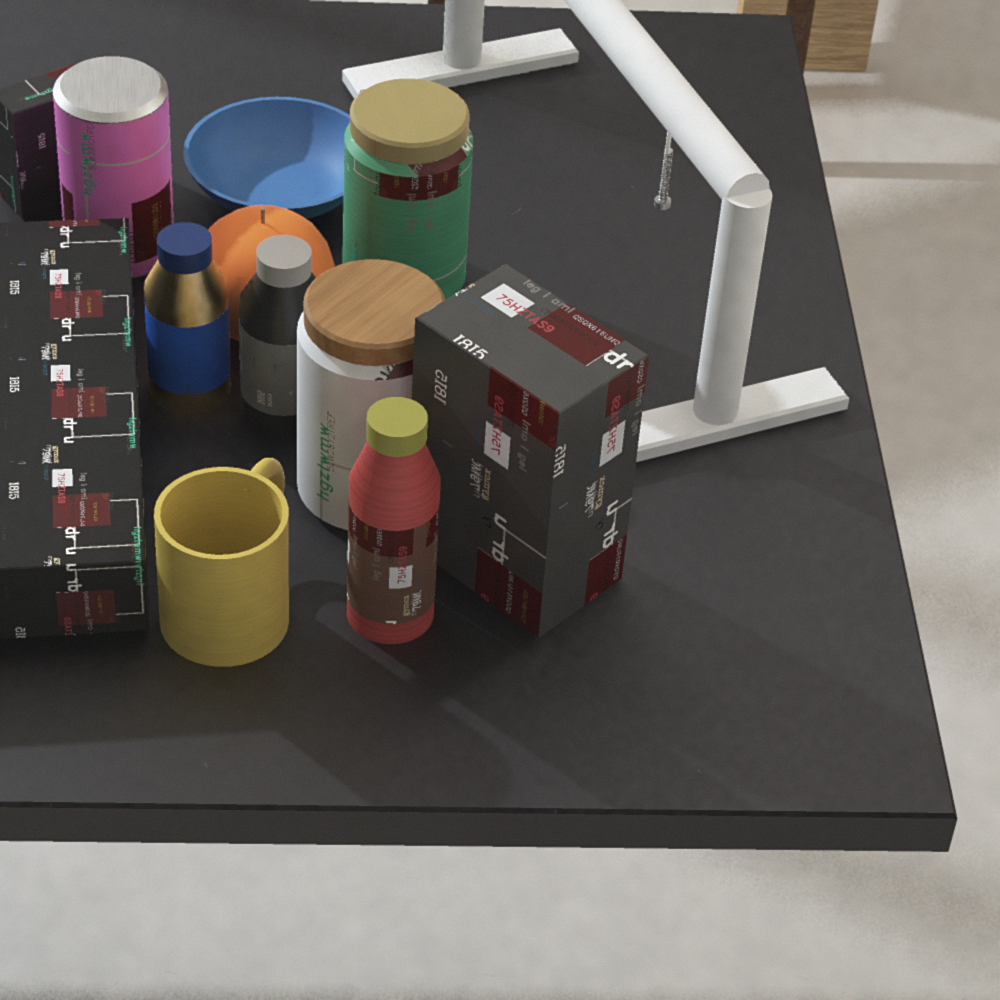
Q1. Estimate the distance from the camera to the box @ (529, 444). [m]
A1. 1.26

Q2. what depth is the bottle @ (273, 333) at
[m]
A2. 1.39

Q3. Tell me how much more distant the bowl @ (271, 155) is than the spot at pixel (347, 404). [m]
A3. 0.31

